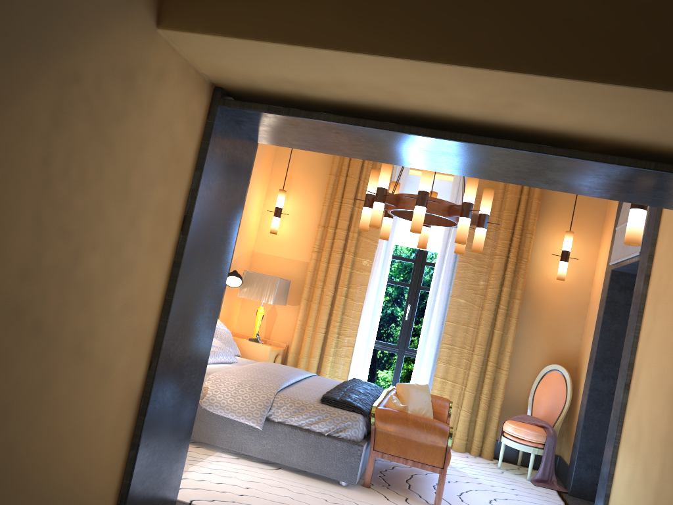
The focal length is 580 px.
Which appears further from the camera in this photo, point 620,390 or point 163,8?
point 620,390

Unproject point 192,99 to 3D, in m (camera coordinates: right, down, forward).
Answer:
(-0.64, -0.73, 2.59)

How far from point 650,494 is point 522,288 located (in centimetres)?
289

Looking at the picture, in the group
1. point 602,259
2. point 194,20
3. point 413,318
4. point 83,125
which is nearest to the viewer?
point 83,125

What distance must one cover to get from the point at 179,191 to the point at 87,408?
1.00 m

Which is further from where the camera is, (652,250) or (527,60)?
(652,250)

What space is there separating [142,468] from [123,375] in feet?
1.78

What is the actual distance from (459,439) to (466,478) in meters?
1.01

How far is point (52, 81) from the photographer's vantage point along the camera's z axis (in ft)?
5.76

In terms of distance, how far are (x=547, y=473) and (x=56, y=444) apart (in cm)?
488

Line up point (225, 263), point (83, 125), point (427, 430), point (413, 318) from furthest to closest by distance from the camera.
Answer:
point (413, 318), point (427, 430), point (225, 263), point (83, 125)

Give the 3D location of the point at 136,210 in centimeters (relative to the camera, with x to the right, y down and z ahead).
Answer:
(-80, -22, 233)

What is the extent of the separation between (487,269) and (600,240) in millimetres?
1265

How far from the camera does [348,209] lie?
22.1 ft

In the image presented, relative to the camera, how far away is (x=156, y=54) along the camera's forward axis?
88.8 inches

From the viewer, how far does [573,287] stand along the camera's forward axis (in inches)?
251

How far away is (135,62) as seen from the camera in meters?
2.14

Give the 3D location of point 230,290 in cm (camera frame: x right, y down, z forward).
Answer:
(-122, 30, 669)

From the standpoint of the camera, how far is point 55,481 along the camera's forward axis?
7.10 feet

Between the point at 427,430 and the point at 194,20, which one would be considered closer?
the point at 194,20

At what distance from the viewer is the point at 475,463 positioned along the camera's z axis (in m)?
5.87

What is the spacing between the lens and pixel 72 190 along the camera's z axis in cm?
194

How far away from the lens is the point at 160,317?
2693 mm
